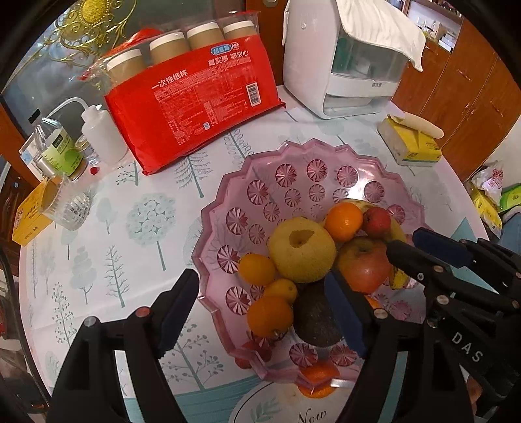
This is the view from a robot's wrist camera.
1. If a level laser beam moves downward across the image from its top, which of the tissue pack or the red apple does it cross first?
the tissue pack
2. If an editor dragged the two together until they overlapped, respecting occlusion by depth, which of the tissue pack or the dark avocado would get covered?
the tissue pack
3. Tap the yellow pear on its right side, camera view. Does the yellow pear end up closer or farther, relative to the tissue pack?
farther
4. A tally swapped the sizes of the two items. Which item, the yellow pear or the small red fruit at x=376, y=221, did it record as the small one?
the yellow pear
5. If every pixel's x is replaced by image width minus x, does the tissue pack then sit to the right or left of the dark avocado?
left
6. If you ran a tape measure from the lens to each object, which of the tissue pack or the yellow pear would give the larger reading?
the tissue pack
